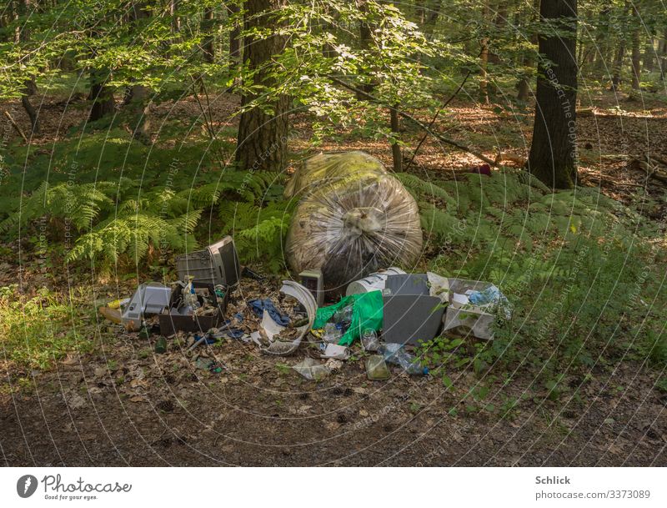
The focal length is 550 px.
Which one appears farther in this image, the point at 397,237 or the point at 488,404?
the point at 397,237

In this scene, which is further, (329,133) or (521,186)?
(521,186)

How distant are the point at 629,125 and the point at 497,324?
1329 cm

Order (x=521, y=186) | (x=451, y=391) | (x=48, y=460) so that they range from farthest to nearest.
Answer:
(x=521, y=186)
(x=451, y=391)
(x=48, y=460)

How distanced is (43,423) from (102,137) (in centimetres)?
539

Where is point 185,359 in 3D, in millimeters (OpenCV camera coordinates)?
(-1270, 901, 4742)

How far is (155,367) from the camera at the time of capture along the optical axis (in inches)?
182

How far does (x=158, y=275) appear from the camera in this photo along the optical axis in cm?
621

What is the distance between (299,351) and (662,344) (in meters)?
3.03

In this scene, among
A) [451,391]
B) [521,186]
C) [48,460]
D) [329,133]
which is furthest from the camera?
[521,186]

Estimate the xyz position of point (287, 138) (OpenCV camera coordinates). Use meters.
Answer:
(-0.65, -1.63, 7.75)

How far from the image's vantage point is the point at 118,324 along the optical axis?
17.3 ft

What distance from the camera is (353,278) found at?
592 cm

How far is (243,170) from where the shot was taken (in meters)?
7.50

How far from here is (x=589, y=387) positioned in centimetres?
422

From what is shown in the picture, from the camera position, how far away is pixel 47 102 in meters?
17.0

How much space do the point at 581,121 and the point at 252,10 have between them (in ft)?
38.5

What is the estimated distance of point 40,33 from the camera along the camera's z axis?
6492 millimetres

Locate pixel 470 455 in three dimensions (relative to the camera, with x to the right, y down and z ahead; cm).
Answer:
(88, 129, 353)

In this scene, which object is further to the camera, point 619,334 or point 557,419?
point 619,334

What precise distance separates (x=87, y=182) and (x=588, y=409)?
20.7 feet

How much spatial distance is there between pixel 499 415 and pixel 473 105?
49.4 feet

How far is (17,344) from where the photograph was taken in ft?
15.7
